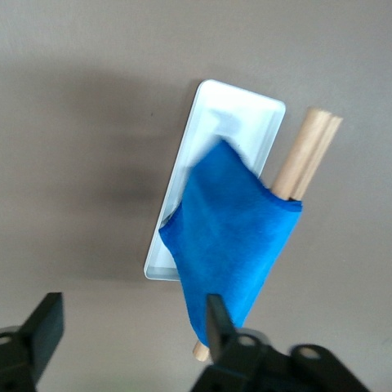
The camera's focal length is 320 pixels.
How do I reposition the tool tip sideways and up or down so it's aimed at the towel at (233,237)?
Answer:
right: 7.6 cm, then up: 2.2 cm
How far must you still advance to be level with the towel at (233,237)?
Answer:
10.0 cm
